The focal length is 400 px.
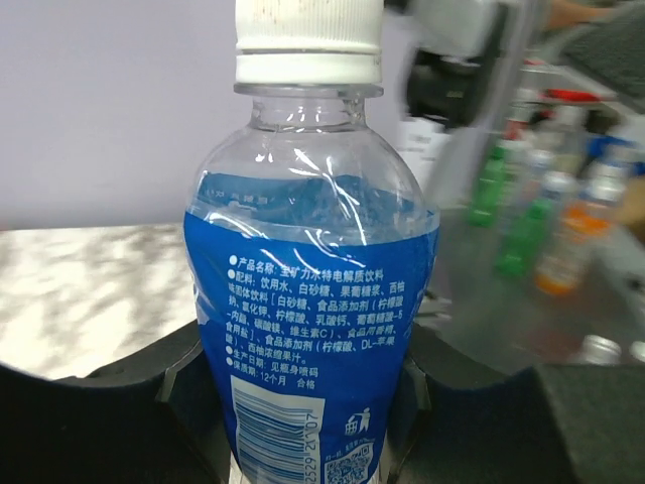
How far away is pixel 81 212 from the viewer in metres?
0.859

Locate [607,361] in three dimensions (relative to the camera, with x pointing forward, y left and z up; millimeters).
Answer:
(564, -406, -165)

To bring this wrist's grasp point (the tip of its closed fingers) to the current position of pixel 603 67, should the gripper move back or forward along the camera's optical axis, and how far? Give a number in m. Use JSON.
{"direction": "forward", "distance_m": 0.367}

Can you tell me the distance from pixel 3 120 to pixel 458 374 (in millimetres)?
917

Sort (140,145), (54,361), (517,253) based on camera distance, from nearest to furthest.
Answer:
(54,361)
(517,253)
(140,145)

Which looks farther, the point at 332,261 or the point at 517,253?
the point at 517,253

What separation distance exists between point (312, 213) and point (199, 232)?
0.024m

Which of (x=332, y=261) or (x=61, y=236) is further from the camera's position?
(x=61, y=236)

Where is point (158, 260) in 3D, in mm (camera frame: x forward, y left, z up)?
(760, 323, -26)

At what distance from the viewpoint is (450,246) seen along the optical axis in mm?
791

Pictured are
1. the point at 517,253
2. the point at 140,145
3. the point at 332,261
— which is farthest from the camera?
the point at 140,145

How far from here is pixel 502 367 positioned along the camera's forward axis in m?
0.601

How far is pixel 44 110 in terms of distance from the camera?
0.702 metres

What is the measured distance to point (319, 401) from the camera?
0.083 m

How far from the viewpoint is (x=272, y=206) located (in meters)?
0.078

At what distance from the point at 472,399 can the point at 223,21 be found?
715 mm

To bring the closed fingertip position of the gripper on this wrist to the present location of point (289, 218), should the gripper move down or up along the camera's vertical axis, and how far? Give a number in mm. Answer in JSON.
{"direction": "up", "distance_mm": 24}

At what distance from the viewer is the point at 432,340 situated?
9.5 cm

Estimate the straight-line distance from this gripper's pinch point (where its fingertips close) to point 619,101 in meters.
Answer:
0.548

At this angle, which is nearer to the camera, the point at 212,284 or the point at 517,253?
the point at 212,284

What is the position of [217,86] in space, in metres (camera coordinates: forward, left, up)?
(0.695, 0.192, 0.284)

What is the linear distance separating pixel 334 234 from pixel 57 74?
31.40 inches

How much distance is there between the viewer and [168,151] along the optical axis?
2.545 ft

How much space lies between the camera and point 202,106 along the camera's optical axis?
2.356 feet

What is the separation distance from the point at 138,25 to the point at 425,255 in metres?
0.716

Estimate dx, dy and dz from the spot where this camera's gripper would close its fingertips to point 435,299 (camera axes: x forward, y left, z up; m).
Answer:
(0.543, -0.200, -0.074)

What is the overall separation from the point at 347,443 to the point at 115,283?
2.417 ft
